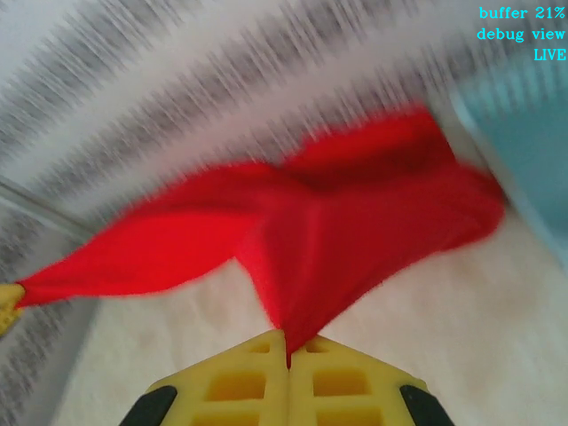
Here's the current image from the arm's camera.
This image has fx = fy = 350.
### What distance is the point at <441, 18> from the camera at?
Around 15.2 inches

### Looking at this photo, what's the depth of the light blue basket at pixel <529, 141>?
Around 15.5 inches

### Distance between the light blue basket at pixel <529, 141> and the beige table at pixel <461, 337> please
Around 9.3 inches

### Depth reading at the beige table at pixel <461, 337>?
Around 13.4 inches

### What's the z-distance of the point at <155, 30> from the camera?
Around 17.2 inches

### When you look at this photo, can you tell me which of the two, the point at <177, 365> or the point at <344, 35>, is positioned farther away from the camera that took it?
The point at <177, 365>

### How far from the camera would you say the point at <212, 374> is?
Around 2.7 inches

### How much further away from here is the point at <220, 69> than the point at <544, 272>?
Around 5.7 inches

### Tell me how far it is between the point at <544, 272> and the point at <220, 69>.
Around 17.4 inches

